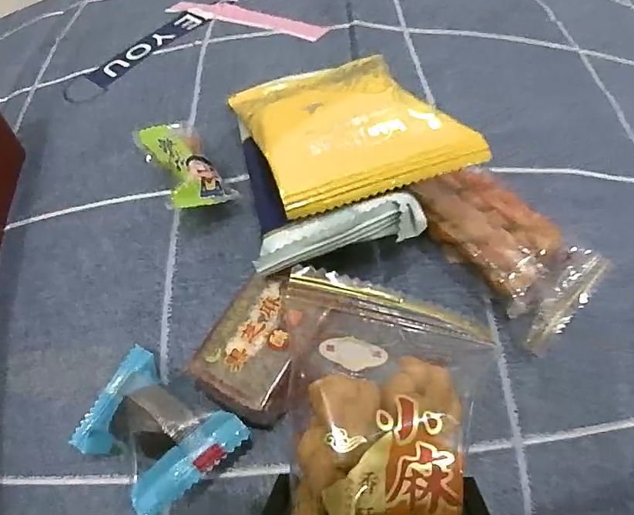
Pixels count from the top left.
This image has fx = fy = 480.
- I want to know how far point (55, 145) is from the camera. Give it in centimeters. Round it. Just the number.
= 24
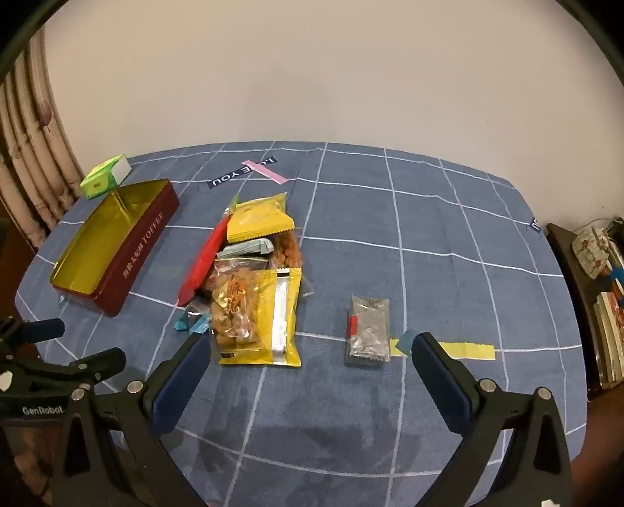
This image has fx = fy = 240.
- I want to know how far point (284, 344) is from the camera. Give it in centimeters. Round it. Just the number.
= 20
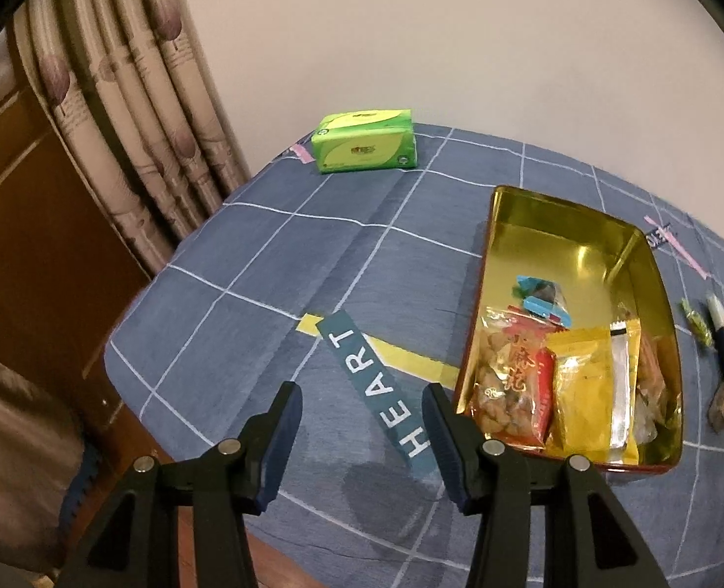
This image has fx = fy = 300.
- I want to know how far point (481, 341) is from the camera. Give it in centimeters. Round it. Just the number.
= 19
